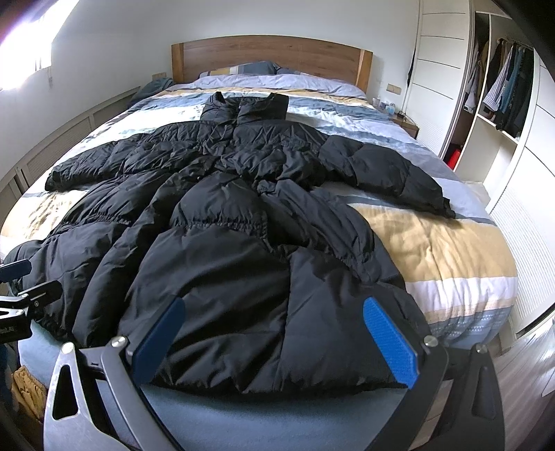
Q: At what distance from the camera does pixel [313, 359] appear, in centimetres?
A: ~12.7 centimetres
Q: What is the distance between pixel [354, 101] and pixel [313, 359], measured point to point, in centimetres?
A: ~161.9 centimetres
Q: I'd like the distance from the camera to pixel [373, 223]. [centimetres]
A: ~35.8 centimetres
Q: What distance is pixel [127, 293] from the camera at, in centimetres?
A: ~16.9 centimetres
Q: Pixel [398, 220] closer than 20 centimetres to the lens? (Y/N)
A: N
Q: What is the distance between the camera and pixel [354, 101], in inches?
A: ~48.8 inches
